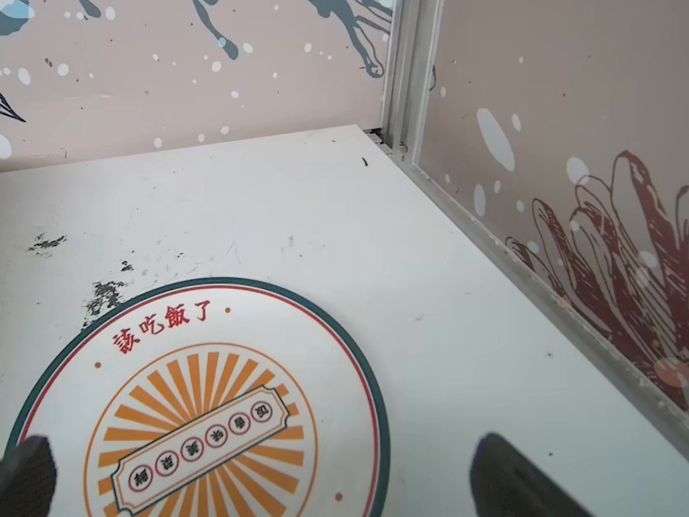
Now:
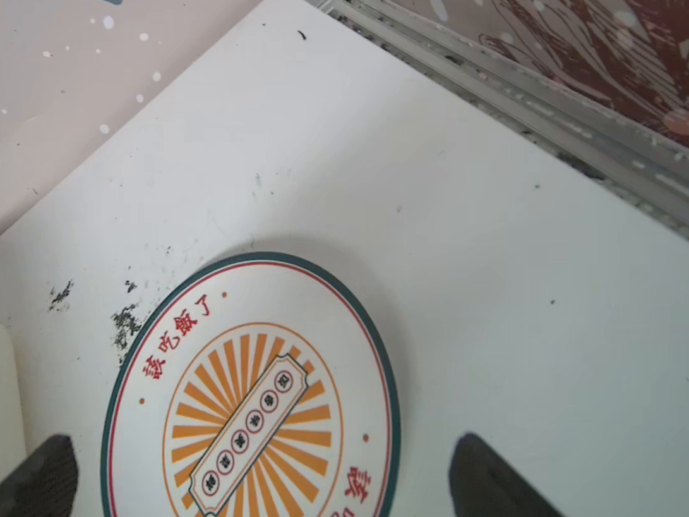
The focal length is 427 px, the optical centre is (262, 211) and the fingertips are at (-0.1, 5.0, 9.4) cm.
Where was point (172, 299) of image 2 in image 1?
[173, 289]
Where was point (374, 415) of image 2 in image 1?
[356, 479]
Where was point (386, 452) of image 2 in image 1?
out of view
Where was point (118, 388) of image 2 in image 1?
[75, 344]
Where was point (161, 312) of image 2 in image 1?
[156, 296]
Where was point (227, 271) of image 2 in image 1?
[240, 290]
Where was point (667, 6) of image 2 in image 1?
[688, 259]
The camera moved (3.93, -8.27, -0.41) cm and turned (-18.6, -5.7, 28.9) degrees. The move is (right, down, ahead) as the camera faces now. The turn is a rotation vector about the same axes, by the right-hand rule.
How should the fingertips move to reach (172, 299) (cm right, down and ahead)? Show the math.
Match in image 1: (173, 289)
Lens distortion: small
With the camera's turn undone = (173, 289) rotated by (18.6, 5.7, -28.9) degrees = (230, 177)
Parallax in y = 177 - 299 = -122 px
Pixels from centre = 177 - 211 = -34 px
Depth = (focal length × move down - pixels from centre × move ahead) / parallax = (427 × (-8.27) - (-34) × (-0.41)) / (-122) = (-3531.29 - 13.94) / (-122) = -3545.23 / (-122) = 29.1 cm
Right of the camera ≈ -6.1 cm
Down from the camera ≈ 5.6 cm
From the fingertips = (right, down, depth) - fingertips = (-6.1, 5.6, 29.1) - (-0.1, 5.0, 9.4) = (-6.0, 0.6, 19.7) cm
Between the fingers? no
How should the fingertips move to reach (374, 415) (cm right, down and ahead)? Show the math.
Match in image 1: (356, 479)
Lens distortion: small
With the camera's turn undone = (356, 479) rotated by (18.6, 5.7, -28.9) degrees = (465, 246)
Parallax in y = 246 - 415 = -169 px
Pixels from centre = 246 - 211 = 35 px
Depth = (focal length × move down - pixels from centre × move ahead) / parallax = (427 × (-8.27) - 35 × (-0.41)) / (-169) = (-3531.29 - (-14.35)) / (-169) = -3516.94 / (-169) = 20.8 cm
Right of the camera ≈ 5.5 cm
Down from the camera ≈ 9.3 cm
From the fingertips = (right, down, depth) - fingertips = (5.5, 9.3, 20.8) - (-0.1, 5.0, 9.4) = (5.6, 4.3, 11.4) cm
Between the fingers? no
